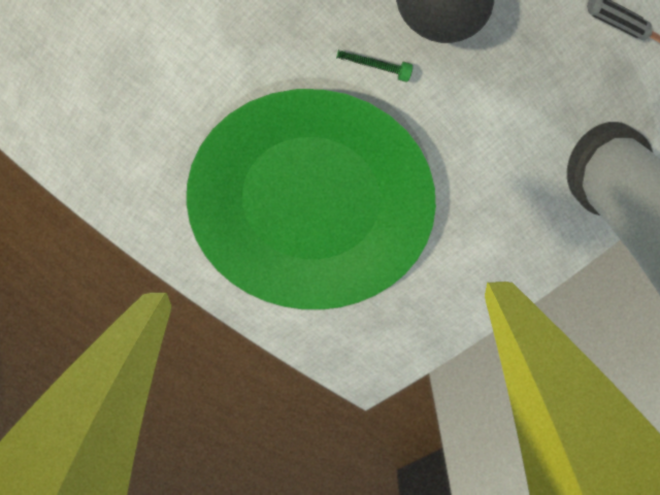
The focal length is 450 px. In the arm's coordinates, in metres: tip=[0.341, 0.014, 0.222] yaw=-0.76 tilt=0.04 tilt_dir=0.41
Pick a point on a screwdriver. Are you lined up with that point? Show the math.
Screwdriver: pixel (634, 26)
Where the gripper would land: (334, 80)
Gap right in the image ≈ 0.243 m
Gap up in the image ≈ 0.061 m
Image right, in the arm's axes = (cos(yaw), sin(yaw)) = (cos(-0.76), sin(-0.76)) = (0.725, -0.689)
Image up, in the arm's axes = (-sin(yaw), cos(yaw)) = (0.689, 0.725)
Move = gap right * image right + gap up * image up = 0.243 * (0.725, -0.689) + 0.061 * (0.689, 0.725) = (0.218, -0.123) m
Goal = tip + move = (0.341, 0.014) + (0.218, -0.123) = (0.559, -0.109) m
Length of the move = sqrt(0.218^2 + (-0.123)^2) = 0.250 m
Lined up (within 0.02 m)? 0.250 >= 0.02, so no
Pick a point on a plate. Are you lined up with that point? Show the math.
Plate: pixel (310, 199)
Where the gripper would land: (334, 80)
Gap right in the image ≈ -0.025 m
Gap up in the image ≈ -0.101 m
Image right, in the arm's axes = (cos(yaw), sin(yaw)) = (cos(-0.76), sin(-0.76)) = (0.725, -0.689)
Image up, in the arm's axes = (-sin(yaw), cos(yaw)) = (0.689, 0.725)
Move = gap right * image right + gap up * image up = -0.025 * (0.725, -0.689) + (-0.101) * (0.689, 0.725) = (-0.088, -0.056) m
Goal = tip + move = (0.341, 0.014) + (-0.088, -0.056) = (0.253, -0.042) m
Length of the move = sqrt((-0.088)^2 + (-0.056)^2) = 0.104 m
Lined up (within 0.02 m)? 0.104 >= 0.02, so no
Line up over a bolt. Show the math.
Bolt: pixel (381, 65)
Where the gripper would land: (334, 80)
Gap right in the image ≈ 0.036 m
Gap up in the image ≈ 0.013 m
Image right, in the arm's axes = (cos(yaw), sin(yaw)) = (cos(-0.76), sin(-0.76)) = (0.725, -0.689)
Image up, in the arm's axes = (-sin(yaw), cos(yaw)) = (0.689, 0.725)
Move = gap right * image right + gap up * image up = 0.036 * (0.725, -0.689) + 0.013 * (0.689, 0.725) = (0.035, -0.015) m
Goal = tip + move = (0.341, 0.014) + (0.035, -0.015) = (0.376, -0.001) m
Length of the move = sqrt(0.035^2 + (-0.015)^2) = 0.038 m
Lined up to begin with (within 0.02 m)? 0.038 >= 0.02, so no
